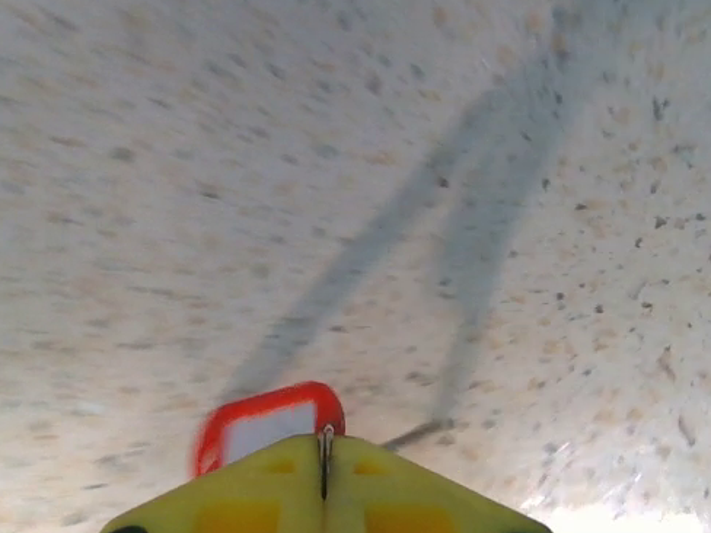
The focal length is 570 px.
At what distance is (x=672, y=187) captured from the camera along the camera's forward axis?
4.91 inches

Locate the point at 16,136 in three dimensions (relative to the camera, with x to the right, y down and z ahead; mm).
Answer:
(-86, -33, 137)

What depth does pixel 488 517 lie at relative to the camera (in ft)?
0.222

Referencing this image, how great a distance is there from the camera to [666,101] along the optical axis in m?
0.125

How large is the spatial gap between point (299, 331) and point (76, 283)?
0.188ft

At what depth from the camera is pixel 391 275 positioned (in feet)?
0.425

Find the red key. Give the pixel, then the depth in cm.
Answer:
(267,427), 12.6 cm

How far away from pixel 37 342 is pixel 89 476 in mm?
36

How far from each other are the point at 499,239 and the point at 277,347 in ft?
0.183

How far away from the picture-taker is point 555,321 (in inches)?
4.99

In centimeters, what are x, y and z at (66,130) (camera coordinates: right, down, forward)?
(-7.2, -3.4, 13.6)

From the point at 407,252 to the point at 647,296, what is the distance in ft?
0.170

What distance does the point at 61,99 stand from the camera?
0.136 m

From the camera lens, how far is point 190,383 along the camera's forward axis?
0.133 meters

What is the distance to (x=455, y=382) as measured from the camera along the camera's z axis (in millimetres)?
128
